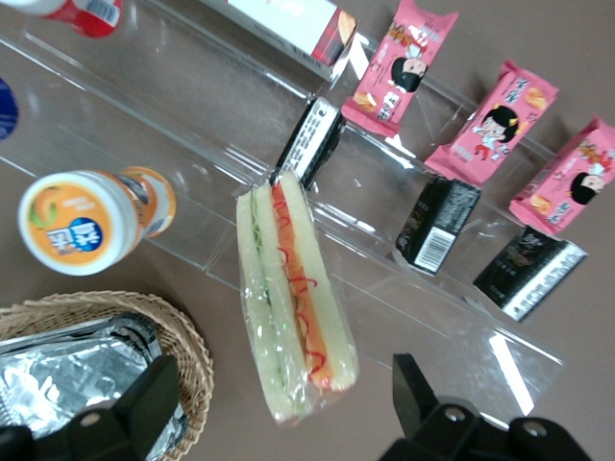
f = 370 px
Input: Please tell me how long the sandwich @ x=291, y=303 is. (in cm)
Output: I'd put the sandwich @ x=291, y=303 at 14.6 centimeters.
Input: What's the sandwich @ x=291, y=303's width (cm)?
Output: I'd say 5.3 centimeters.
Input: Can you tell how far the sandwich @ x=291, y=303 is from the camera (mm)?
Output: Estimated at 206 millimeters.
